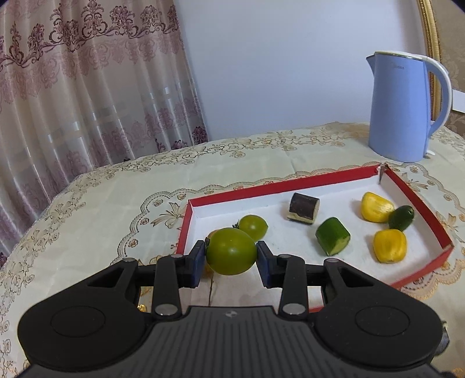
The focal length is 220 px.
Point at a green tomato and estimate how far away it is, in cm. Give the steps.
Location: (231, 251)
Edge pixels: (231, 227), (231, 275)
Apparent size = 275 − 227 = 48 px
True size ≈ 3.1 cm
Distance = focal length × true size / apparent size = 220 × 3.1 / 48 = 14.2 cm
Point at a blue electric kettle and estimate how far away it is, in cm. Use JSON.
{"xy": [402, 128], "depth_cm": 32.6}
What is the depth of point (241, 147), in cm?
51.9
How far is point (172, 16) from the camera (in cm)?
92.7
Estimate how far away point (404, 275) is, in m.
0.17
